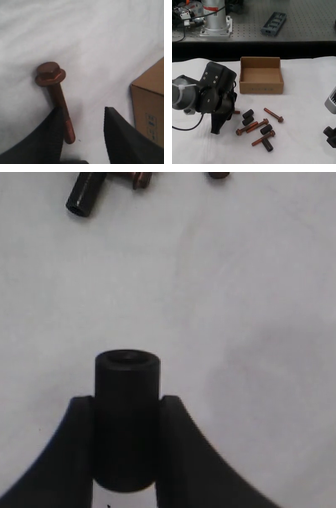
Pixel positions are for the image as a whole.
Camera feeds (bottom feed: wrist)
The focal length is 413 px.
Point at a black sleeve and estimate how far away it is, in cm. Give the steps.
Pixel: (127, 384)
Edge pixels: (123, 492), (127, 350)
Span in the image = √((127 - 123)² + (492 - 350)²) = 142 px
Actual span ≈ 3.7 cm
Distance = focal length · actual span / span in the image = 413 · 3.7 / 142 = 10.8 cm
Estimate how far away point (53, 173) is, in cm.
29.3
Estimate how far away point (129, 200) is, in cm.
29.3
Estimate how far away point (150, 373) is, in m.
0.107
